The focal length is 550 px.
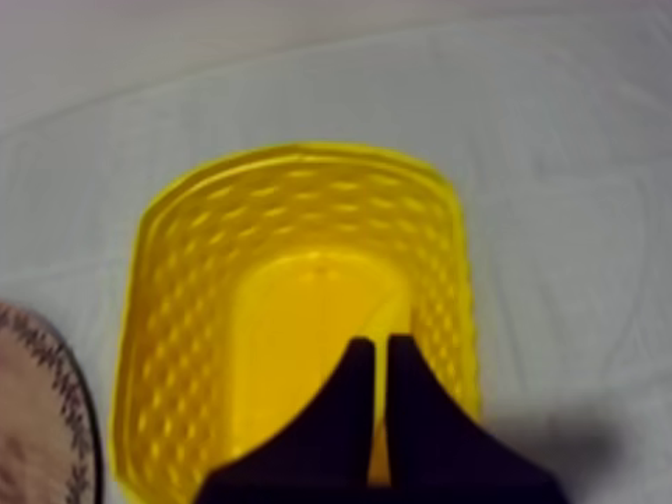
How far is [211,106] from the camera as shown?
1.568 feet

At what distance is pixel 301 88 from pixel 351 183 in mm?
181

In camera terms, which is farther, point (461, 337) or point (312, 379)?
point (312, 379)

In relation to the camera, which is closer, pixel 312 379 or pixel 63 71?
pixel 312 379

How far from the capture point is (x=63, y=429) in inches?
13.74

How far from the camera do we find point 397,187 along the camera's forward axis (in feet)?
1.037

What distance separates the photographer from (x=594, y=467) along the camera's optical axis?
29.2 cm

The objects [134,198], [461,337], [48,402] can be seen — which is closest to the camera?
[461,337]

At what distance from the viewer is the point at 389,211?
33.7 centimetres

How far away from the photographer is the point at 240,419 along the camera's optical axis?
1.117 feet

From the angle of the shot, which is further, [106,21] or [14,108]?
[14,108]

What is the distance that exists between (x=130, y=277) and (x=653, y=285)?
0.341 metres

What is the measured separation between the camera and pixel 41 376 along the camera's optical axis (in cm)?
37.2

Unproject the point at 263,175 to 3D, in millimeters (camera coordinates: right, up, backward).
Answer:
(-44, 46, -321)

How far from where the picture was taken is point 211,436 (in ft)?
1.052

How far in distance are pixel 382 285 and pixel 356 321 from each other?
0.100ft

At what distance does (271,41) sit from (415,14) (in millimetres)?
138

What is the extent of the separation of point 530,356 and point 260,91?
32.4 cm

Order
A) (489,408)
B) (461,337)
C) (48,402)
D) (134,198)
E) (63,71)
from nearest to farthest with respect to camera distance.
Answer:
(461,337)
(489,408)
(48,402)
(134,198)
(63,71)

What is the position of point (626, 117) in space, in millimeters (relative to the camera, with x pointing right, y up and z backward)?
(246, 117, -407)

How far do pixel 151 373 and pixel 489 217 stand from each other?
25.4 cm

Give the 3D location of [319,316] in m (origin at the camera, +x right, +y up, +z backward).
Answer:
(-0.011, -0.043, -0.366)

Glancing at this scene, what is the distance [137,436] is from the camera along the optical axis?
0.862 ft
